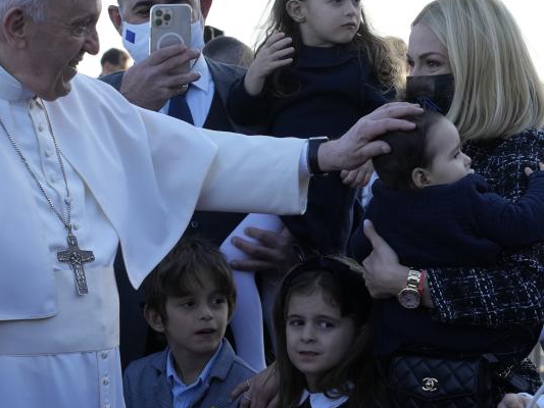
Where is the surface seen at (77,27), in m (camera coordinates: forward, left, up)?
(3.04, 0.49, 0.45)

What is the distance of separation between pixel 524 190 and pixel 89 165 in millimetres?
1187

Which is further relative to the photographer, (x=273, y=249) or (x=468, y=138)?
(x=273, y=249)

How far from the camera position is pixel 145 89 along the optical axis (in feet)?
13.4

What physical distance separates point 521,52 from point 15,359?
5.61 feet

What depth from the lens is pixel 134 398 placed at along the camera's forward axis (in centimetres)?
398

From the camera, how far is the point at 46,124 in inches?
128

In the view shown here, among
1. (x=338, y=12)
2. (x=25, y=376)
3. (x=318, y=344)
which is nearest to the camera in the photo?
(x=25, y=376)

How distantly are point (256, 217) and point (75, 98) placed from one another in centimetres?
118

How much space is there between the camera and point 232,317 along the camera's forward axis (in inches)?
170

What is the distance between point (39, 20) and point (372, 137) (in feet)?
3.04

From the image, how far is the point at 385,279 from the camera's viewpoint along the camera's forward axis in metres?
3.25

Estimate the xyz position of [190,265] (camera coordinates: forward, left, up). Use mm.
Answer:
(3964, 267, -202)

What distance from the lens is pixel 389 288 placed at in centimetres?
325

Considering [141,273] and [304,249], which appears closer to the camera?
[141,273]

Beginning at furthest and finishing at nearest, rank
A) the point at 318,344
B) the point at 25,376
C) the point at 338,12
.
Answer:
the point at 338,12 > the point at 318,344 > the point at 25,376

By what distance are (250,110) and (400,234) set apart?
1.17m

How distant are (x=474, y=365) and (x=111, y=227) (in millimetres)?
1027

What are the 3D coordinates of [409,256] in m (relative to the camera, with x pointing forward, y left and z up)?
(3.31, -0.37, -0.14)

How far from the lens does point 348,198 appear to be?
14.3 ft

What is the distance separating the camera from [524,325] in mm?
3318

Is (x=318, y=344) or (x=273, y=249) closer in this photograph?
(x=318, y=344)

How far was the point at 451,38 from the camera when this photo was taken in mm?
3587
